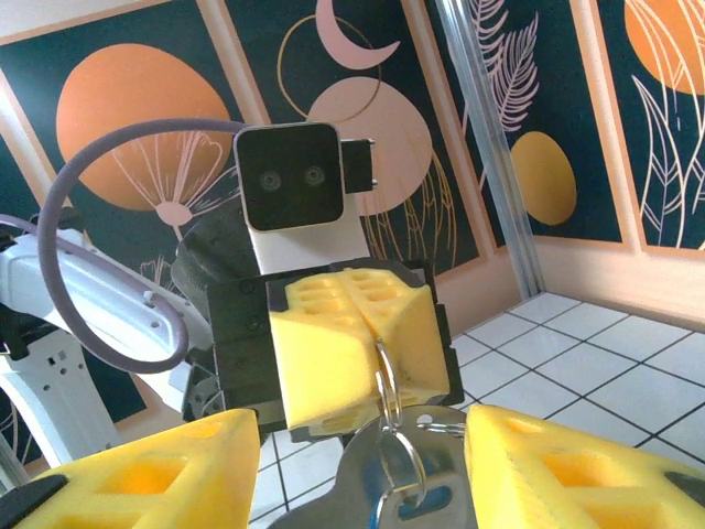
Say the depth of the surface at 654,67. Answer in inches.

21.2 inches or so.

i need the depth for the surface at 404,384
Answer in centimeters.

It's roughly 10.9 centimeters from the lens.

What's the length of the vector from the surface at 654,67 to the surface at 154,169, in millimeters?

roughly 735 millimeters

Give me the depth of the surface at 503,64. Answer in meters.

About 0.776 meters.

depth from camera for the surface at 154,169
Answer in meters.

Roughly 0.720 meters.

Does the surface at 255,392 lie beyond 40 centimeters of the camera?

no

